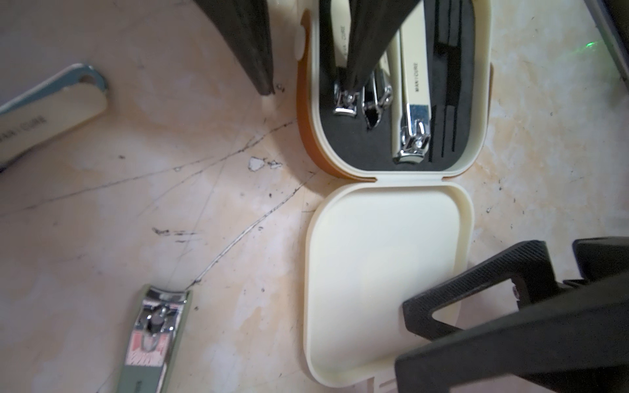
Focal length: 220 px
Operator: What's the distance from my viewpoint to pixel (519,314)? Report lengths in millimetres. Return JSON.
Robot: {"value_mm": 66}
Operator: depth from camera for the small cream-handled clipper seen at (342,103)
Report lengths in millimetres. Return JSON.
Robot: {"value_mm": 102}
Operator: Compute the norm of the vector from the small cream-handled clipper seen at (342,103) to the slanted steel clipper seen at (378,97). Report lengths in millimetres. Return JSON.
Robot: {"value_mm": 18}
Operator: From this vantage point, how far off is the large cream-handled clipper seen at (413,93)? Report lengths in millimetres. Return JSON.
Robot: {"value_mm": 110}
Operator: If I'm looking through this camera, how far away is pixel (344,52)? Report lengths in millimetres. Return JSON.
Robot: {"value_mm": 101}
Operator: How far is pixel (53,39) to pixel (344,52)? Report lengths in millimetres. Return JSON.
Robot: {"value_mm": 108}
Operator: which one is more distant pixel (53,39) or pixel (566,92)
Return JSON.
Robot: {"value": "pixel (566,92)"}
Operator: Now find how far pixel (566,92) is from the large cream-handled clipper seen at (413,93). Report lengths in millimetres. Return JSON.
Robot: {"value_mm": 177}
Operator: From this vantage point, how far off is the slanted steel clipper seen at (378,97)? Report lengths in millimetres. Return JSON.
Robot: {"value_mm": 106}
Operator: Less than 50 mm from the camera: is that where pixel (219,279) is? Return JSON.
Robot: {"value": false}
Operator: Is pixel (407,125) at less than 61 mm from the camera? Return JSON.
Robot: {"value": false}
